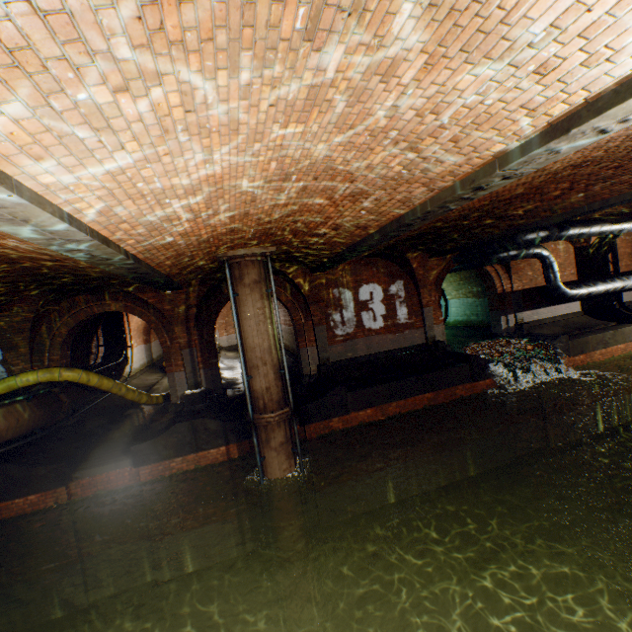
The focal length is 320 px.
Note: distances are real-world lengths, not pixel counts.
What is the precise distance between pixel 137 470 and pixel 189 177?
9.38m

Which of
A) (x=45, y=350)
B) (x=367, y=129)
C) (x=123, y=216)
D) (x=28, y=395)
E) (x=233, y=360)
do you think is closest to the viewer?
(x=367, y=129)

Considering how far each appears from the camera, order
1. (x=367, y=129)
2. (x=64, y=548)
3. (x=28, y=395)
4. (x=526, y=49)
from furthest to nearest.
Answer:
(x=64, y=548) → (x=28, y=395) → (x=367, y=129) → (x=526, y=49)

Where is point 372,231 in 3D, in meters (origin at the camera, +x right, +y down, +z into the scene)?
(1.16, -1.72, 6.45)

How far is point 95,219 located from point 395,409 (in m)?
10.4

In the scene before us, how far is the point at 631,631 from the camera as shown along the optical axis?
7.19m

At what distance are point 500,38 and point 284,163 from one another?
2161 millimetres

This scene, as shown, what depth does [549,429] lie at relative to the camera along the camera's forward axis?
13.1 meters

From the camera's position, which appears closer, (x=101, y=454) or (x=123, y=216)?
(x=123, y=216)

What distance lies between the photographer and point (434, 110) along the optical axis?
2766 millimetres

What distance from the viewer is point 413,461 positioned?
37.8 ft

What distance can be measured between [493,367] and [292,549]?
9.47 metres

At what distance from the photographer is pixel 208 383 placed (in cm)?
1173

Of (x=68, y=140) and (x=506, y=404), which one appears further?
(x=506, y=404)

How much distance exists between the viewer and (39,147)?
7.13ft

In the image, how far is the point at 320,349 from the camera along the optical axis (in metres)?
12.8

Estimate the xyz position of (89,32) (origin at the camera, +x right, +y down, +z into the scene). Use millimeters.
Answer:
(-1116, -1399, 1557)

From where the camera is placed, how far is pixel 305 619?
8375 millimetres

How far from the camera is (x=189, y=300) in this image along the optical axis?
10984mm

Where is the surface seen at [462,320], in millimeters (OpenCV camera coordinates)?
(8766, 266, 18891)

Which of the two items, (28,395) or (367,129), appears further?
(28,395)

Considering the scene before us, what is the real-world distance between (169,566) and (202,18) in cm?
1246

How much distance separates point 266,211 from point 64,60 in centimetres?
359
